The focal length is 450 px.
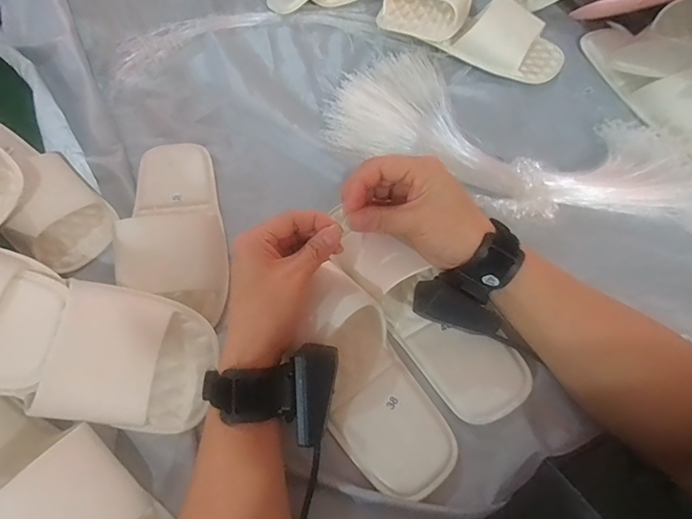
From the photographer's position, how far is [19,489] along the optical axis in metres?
0.28

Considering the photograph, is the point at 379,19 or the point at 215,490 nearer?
the point at 215,490

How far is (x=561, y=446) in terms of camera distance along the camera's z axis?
15.46 inches

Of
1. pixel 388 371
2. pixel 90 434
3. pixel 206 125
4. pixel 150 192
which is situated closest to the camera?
pixel 90 434

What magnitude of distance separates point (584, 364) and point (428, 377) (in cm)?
11.9

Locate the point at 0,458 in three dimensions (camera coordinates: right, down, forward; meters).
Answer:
(-0.256, 0.147, 0.320)

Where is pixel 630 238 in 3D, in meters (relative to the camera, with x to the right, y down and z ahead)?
(0.285, -0.022, 0.475)

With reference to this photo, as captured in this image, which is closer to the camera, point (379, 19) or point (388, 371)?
point (388, 371)

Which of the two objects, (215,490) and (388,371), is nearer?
(215,490)

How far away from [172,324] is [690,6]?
0.78 metres

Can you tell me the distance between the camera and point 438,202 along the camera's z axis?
13.98 inches

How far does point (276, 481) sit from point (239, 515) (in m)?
0.04

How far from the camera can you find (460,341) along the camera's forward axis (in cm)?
40.7

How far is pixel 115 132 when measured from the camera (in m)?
0.52

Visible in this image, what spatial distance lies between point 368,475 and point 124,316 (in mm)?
228

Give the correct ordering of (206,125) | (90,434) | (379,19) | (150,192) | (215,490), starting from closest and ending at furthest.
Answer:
(215,490) < (90,434) < (150,192) < (206,125) < (379,19)

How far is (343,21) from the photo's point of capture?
2.031 feet

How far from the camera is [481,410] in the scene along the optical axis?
1.264ft

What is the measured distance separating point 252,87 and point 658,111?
1.573 feet

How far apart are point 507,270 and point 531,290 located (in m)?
0.03

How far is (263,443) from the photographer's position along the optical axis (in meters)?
0.32

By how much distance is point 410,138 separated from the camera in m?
0.50

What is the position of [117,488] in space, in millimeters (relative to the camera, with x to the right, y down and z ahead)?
(-167, 166, 321)
